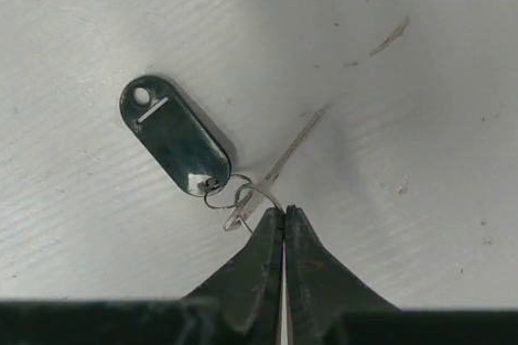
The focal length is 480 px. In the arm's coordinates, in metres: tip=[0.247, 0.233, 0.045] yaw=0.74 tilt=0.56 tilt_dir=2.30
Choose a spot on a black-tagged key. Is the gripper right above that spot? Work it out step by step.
Black-tagged key: at (243, 214)
Spot straight below the gripper: (284, 183)
Gap right in the picture ~ -0.016 m
Gap up in the picture ~ -0.013 m
Picture right, in the arm's axes = (cos(yaw), sin(yaw)) = (cos(0.74), sin(0.74)) = (0.738, 0.674)
Picture up, in the arm's axes = (-sin(yaw), cos(yaw)) = (-0.674, 0.738)
Move = gap right * picture right + gap up * picture up = -0.016 * (0.738, 0.674) + (-0.013) * (-0.674, 0.738) = (-0.003, -0.020) m
Target = tip + move = (0.247, 0.233) + (-0.003, -0.020) = (0.244, 0.213) m
Distance to move = sqrt((-0.003)**2 + (-0.020)**2) = 0.02022 m
Lined up (within 0.02 m)? 0.02022 >= 0.02, so no
